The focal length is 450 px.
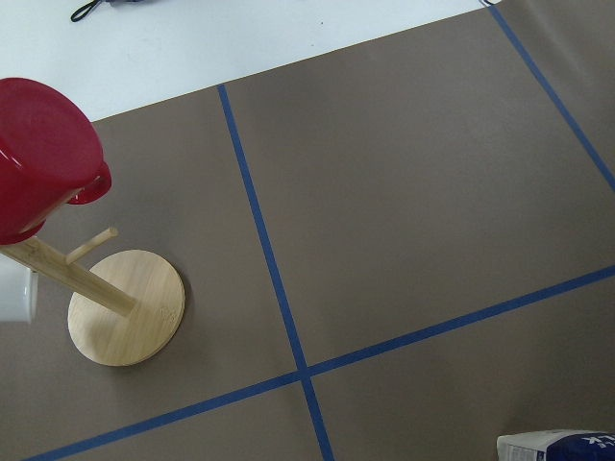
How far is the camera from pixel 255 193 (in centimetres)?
53.1

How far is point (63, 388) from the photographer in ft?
1.50

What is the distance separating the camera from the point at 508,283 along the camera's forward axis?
0.46 metres

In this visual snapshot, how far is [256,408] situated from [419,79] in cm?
44.2

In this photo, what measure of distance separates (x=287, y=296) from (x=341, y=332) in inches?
2.71

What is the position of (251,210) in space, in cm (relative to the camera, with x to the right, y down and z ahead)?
(-6.6, -2.6, 52.3)

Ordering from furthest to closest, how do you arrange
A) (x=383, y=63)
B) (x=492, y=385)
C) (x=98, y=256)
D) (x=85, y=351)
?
(x=383, y=63)
(x=98, y=256)
(x=85, y=351)
(x=492, y=385)

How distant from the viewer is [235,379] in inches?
17.65

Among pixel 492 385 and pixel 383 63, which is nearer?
pixel 492 385

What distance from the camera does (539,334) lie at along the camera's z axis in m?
0.44

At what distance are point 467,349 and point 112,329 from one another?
363mm

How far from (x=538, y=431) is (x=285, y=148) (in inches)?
15.58

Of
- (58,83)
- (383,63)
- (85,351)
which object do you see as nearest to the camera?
(85,351)

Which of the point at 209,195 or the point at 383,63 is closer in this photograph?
the point at 209,195

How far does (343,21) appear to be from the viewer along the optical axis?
0.72 metres

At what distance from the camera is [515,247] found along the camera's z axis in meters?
0.48

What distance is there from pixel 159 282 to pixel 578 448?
15.72 inches

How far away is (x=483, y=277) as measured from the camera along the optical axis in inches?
18.49

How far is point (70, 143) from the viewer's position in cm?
24.1

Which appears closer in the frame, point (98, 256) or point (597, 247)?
point (597, 247)

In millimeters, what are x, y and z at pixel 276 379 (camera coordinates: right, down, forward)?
(-32, 146, 445)

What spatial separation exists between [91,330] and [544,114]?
0.57 meters

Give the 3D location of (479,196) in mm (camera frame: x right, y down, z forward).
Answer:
(194, -42, 506)
